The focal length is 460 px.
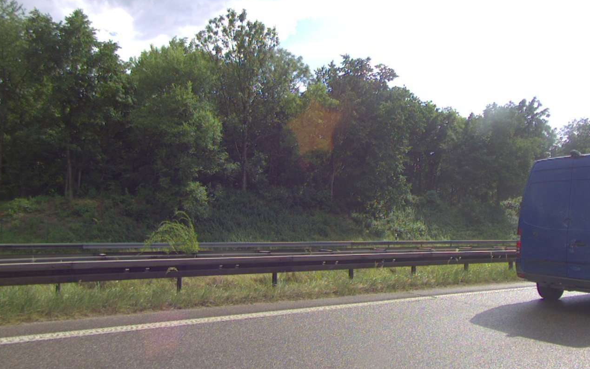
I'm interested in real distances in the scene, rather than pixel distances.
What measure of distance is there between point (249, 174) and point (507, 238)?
35.1 meters

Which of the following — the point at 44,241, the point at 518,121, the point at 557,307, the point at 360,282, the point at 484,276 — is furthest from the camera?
the point at 518,121

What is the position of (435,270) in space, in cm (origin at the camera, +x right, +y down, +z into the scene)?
(331, 196, 1101)

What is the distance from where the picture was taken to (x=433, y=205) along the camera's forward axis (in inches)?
2111

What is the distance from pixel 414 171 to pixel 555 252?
63052 mm

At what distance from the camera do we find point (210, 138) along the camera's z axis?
34.6 metres

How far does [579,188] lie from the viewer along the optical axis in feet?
24.8

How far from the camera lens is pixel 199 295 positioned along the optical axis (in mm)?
7338

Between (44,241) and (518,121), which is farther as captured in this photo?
(518,121)

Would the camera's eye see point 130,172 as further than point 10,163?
Yes

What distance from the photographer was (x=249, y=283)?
8902mm

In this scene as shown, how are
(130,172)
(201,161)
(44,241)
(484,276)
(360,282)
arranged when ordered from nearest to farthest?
(360,282) → (484,276) → (44,241) → (201,161) → (130,172)

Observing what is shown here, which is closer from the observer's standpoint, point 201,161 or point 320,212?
point 201,161

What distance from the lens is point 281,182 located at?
170 ft

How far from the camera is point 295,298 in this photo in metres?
8.20

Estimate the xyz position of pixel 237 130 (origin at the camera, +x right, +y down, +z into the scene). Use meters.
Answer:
(-5.71, -5.03, 44.90)

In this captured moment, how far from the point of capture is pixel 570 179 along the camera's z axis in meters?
7.65

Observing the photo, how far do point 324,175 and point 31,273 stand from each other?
4200 cm

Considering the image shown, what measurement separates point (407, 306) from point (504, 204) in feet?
8.50

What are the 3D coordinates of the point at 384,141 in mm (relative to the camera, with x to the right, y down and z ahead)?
(8619, -3957, 45843)

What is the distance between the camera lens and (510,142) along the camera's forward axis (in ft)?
193

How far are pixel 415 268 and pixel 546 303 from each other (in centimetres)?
308

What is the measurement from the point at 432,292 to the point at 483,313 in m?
1.67
